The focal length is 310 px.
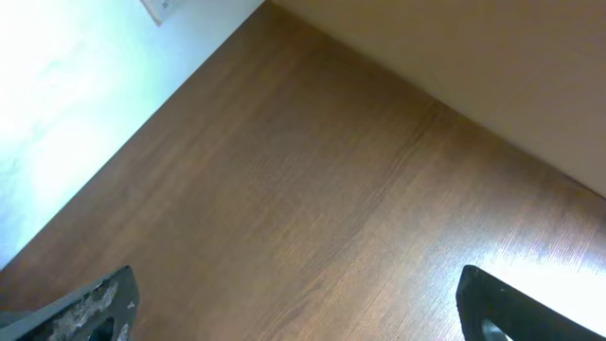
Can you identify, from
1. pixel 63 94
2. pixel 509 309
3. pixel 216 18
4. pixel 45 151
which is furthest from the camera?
pixel 216 18

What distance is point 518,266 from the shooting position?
0.458 metres

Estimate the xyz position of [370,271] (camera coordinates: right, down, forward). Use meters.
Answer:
(0.107, 0.155, 0.467)

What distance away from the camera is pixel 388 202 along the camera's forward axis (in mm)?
498

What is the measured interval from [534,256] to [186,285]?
0.535 meters

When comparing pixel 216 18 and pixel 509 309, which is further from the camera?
pixel 216 18

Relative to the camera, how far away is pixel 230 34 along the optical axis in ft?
2.024

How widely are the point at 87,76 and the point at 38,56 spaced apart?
0.064m

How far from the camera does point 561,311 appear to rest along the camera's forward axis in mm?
438

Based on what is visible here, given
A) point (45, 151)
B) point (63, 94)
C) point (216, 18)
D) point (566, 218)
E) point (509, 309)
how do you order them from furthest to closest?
point (216, 18) → point (566, 218) → point (45, 151) → point (63, 94) → point (509, 309)

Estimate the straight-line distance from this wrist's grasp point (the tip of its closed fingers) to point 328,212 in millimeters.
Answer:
407

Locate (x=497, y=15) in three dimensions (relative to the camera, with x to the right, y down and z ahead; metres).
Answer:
(0.240, -0.187, 0.369)

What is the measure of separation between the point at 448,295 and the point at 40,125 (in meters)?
0.621

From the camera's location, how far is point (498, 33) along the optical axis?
386 mm

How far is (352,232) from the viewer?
1.594 feet

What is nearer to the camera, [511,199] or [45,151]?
[45,151]

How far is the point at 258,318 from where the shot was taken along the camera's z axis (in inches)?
17.87

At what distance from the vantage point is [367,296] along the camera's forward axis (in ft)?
1.498

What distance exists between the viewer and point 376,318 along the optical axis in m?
0.446

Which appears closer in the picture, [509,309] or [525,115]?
[509,309]

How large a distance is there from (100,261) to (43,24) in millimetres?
348

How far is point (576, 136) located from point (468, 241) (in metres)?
0.208

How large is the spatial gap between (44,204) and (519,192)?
766 millimetres

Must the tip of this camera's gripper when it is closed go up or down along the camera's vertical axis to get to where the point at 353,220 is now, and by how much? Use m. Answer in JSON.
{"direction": "down", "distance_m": 0.046}

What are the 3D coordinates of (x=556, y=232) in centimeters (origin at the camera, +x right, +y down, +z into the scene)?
(39.6, 9.8, 47.0)

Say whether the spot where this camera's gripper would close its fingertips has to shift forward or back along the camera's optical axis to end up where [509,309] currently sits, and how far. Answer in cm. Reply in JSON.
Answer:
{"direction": "back", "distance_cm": 2.5}

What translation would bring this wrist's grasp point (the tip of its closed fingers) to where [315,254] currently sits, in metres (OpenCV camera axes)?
(0.024, 0.097, 0.383)
